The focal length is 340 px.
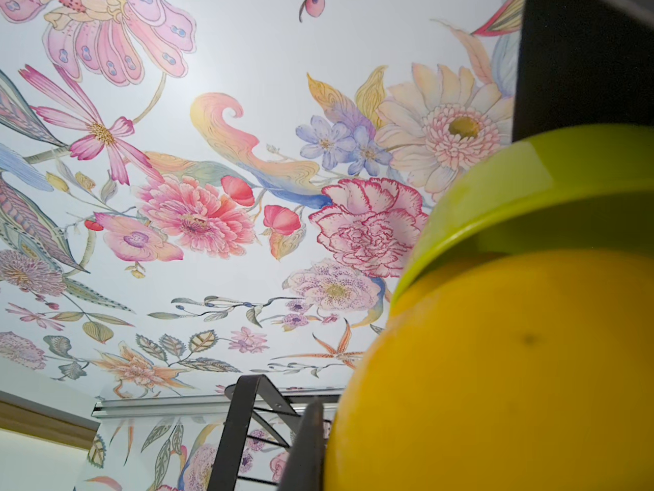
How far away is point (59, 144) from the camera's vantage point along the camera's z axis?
29.9cm

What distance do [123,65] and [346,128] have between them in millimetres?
167

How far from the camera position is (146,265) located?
0.432 m

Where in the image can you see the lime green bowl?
(598, 201)

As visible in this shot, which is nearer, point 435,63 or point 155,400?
point 435,63

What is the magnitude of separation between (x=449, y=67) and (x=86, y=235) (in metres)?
0.409

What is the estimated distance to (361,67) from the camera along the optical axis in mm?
232

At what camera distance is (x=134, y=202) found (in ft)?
1.146

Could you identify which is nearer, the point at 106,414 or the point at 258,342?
the point at 258,342

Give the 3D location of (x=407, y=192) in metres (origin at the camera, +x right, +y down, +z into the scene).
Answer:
(0.075, -0.046, 0.313)

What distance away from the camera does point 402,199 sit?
320mm

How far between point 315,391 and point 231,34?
676mm

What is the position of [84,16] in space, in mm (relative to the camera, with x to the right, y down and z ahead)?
(-158, -140, 219)

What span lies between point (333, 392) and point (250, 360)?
0.200 meters

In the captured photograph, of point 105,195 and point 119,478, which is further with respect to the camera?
point 119,478

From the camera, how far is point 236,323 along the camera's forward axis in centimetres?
53.9

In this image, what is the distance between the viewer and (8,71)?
251mm

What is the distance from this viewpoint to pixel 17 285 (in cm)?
48.9
